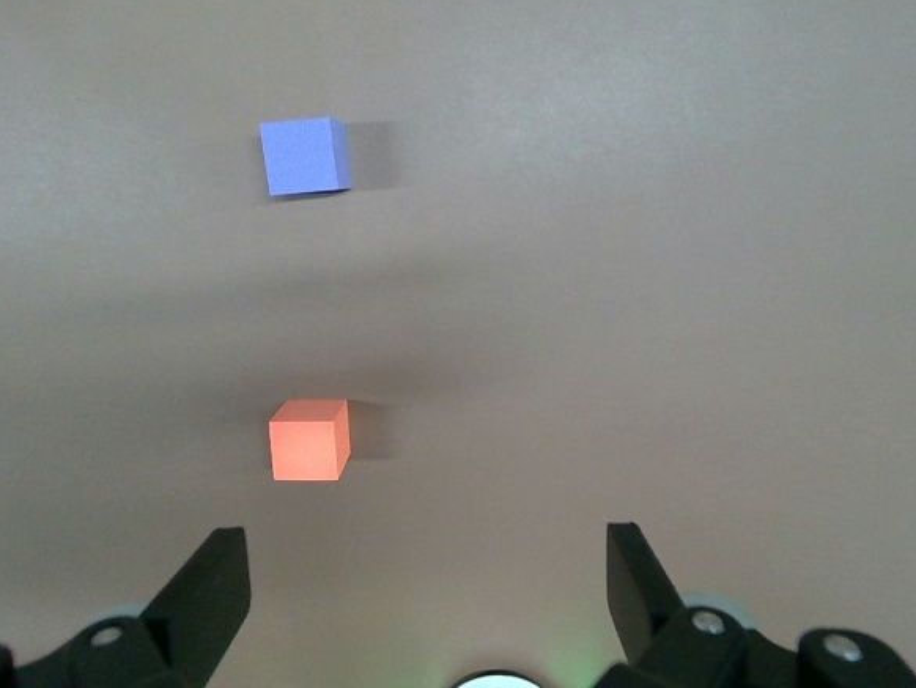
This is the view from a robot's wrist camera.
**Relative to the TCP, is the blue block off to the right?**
nope

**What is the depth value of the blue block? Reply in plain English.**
Along the camera's viewing axis, the blue block is 0.510 m out.

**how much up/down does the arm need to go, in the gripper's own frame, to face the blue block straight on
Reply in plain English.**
Seen from the wrist camera, the blue block sits off the gripper axis vertically, at 0.153 m up.

